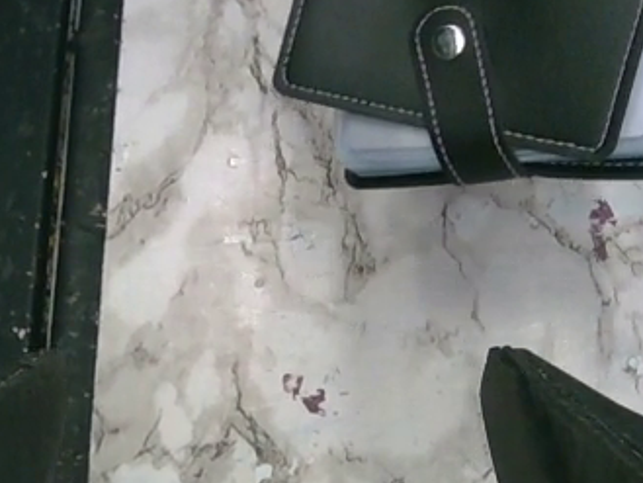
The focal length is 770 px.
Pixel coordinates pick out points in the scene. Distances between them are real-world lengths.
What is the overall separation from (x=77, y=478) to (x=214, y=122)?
16.4 centimetres

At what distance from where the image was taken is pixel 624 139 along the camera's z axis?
0.20 metres

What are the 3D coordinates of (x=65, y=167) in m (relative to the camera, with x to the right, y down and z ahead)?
(-0.120, -0.035, 0.358)

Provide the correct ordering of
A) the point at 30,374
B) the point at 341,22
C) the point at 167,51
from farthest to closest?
the point at 167,51 > the point at 341,22 > the point at 30,374

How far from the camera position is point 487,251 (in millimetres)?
309

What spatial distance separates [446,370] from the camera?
0.974 feet

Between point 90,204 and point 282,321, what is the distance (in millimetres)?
108

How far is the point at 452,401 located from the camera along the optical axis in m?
0.29

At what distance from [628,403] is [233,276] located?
162 millimetres

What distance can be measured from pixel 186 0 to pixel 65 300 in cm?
15.3

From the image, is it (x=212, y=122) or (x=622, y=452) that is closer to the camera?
(x=622, y=452)

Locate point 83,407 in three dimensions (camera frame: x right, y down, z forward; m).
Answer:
(-0.100, 0.070, 0.318)

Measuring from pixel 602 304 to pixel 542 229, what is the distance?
0.04 m

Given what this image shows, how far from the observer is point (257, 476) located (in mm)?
296

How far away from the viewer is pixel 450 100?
0.719ft

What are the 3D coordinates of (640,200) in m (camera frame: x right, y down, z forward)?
(0.126, -0.016, 0.306)

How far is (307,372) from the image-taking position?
30.5 cm

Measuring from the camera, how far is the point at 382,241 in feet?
1.04

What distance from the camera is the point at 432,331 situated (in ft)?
0.99

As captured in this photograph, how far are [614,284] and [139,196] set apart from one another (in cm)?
20.2

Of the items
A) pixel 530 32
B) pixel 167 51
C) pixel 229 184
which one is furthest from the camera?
pixel 167 51

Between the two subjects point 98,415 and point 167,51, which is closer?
point 98,415

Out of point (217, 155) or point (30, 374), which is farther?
point (217, 155)
